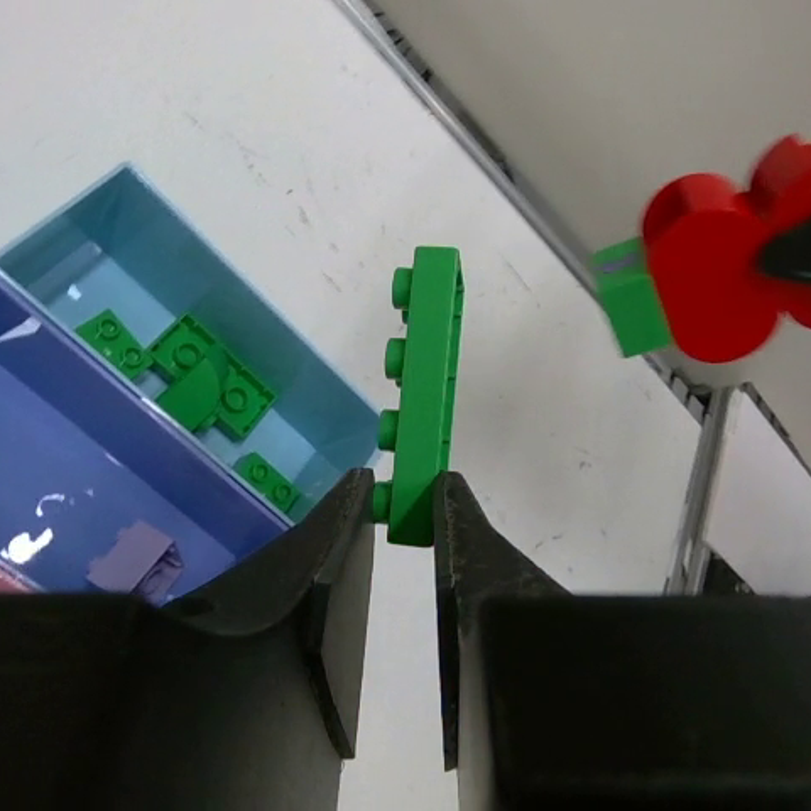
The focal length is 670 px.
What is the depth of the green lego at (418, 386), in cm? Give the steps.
Actual size ≈ 6.4 cm
Edges: (405, 545), (430, 247)
Apparent size = √((430 − 405)² + (545 − 247)²) = 299 px
Distance = focal length × actual size ÷ apparent size = 670 × 6.4 ÷ 299 = 14.3 cm
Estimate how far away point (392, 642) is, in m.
0.381
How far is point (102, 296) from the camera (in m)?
0.321
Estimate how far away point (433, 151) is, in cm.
50.2
